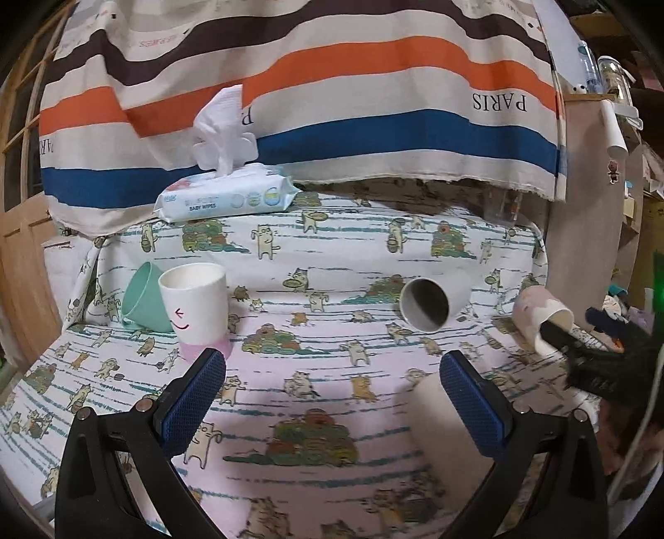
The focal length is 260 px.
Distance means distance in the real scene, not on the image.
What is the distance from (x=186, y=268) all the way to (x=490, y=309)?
1.765ft

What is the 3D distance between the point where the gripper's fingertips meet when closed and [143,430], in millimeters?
98

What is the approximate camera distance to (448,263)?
1.341 feet

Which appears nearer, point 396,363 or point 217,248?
point 396,363

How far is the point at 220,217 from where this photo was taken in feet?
1.117

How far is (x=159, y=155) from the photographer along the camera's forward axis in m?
0.332

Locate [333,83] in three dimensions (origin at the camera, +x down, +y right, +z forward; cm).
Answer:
(-30.5, 0.4, 31.7)

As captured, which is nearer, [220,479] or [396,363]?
[220,479]

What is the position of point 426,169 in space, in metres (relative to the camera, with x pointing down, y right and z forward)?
(-0.156, 0.139, 0.329)

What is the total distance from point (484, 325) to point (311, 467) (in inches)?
13.59

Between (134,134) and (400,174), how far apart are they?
438 millimetres

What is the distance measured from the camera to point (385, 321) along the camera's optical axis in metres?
0.374

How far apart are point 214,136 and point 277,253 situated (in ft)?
0.653

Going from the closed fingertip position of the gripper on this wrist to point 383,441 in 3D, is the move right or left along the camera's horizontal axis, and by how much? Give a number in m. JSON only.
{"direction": "right", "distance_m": 0.046}

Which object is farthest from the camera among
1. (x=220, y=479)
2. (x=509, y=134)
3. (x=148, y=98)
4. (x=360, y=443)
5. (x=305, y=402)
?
(x=509, y=134)

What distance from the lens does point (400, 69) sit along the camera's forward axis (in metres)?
0.291

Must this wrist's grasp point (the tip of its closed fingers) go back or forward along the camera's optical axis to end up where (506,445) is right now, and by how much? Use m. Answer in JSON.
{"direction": "back", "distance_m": 0.082}

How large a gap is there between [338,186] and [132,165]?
0.391m

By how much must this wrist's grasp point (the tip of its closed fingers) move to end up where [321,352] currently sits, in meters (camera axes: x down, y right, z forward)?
(0.058, -0.011, 0.173)

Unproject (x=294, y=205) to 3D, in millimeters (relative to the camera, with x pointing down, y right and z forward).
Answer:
(-126, -63, 434)

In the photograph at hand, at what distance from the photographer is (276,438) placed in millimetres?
184

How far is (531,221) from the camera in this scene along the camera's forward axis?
0.463m

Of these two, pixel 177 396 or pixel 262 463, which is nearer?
pixel 177 396

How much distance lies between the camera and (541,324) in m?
0.257

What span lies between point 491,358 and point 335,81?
46.6 cm

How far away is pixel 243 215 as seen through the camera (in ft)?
1.144

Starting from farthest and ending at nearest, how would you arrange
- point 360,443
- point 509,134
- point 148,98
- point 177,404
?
point 509,134
point 148,98
point 360,443
point 177,404
